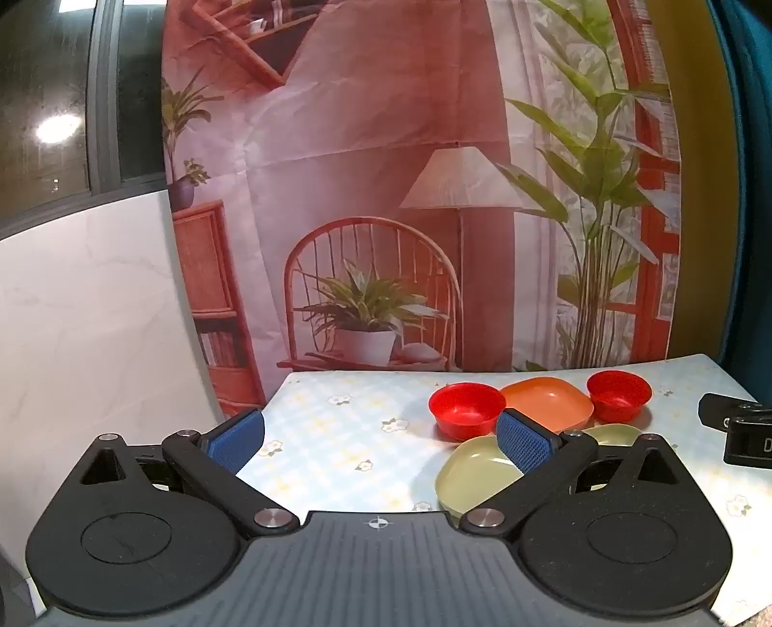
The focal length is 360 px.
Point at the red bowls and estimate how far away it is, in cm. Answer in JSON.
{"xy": [465, 408], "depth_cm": 57.6}
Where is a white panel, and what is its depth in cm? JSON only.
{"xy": [86, 313], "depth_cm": 79.1}
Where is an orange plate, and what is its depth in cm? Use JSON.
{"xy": [547, 401], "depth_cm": 57.1}
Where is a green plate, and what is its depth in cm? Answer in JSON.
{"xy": [475, 477], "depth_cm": 44.3}
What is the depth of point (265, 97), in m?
0.684
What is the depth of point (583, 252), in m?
0.648
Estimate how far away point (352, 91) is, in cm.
64.1
